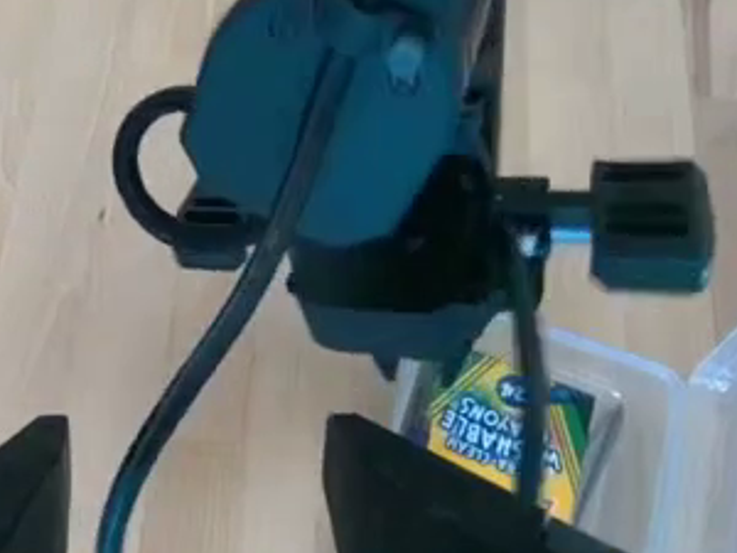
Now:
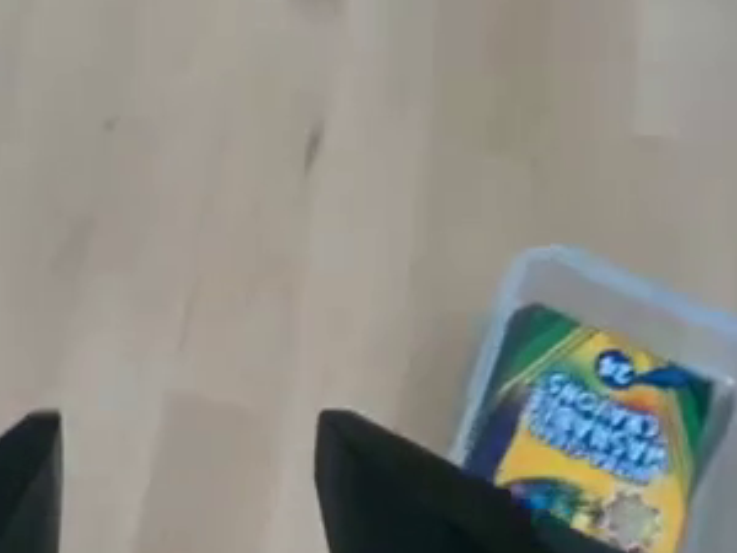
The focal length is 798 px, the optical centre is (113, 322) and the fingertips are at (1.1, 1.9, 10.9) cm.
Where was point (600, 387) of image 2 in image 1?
[502, 406]
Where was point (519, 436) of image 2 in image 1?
[439, 449]
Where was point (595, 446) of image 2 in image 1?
[499, 453]
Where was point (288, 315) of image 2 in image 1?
[251, 365]
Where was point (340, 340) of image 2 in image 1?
[294, 382]
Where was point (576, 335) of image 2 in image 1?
[481, 365]
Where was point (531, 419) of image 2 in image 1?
[448, 435]
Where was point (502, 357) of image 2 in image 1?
[419, 386]
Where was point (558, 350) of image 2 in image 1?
[467, 378]
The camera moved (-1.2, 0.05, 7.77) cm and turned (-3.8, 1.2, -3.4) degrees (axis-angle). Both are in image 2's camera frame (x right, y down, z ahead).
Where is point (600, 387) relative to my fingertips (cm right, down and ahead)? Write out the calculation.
Same point in image 1: (502, 406)
Lens distortion: small
Without the rotation = (502, 406) rotated by (3.8, -1.2, 3.4) degrees = (475, 374)
Disparity in x = 475 - 600 = -125 px
Pixels from centre = 475 - 113 = 362 px
Depth = (focal length × move right - pixels from centre × move ahead) / disparity = (798 × (-1.2) - 362 × 7.77) / (-125) = (-957.6 - 2812.74) / (-125) = -3770.34 / (-125) = 30.2 cm
Right of the camera ≈ 18.7 cm
Down from the camera ≈ 2.5 cm
Offset = (right, down, depth) - fingertips = (18.7, 2.5, 30.2) - (1.1, 1.9, 10.9) = (17.6, 0.6, 19.3) cm
Between the fingers? no
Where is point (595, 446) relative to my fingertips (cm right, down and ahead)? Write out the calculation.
Same point in image 1: (499, 453)
Lens distortion: small
Without the rotation = (499, 453) rotated by (3.8, -1.2, 3.4) degrees = (468, 420)
Disparity in x = 468 - 595 = -127 px
Pixels from centre = 468 - 113 = 355 px
Depth = (focal length × move right - pixels from centre × move ahead) / disparity = (798 × (-1.2) - 355 × 7.77) / (-127) = (-957.6 - 2758.35) / (-127) = -3715.95 / (-127) = 29.3 cm
Right of the camera ≈ 17.9 cm
Down from the camera ≈ 4.6 cm
Offset = (right, down, depth) - fingertips = (17.9, 4.6, 29.3) - (1.1, 1.9, 10.9) = (16.8, 2.7, 18.4) cm
Between the fingers? no
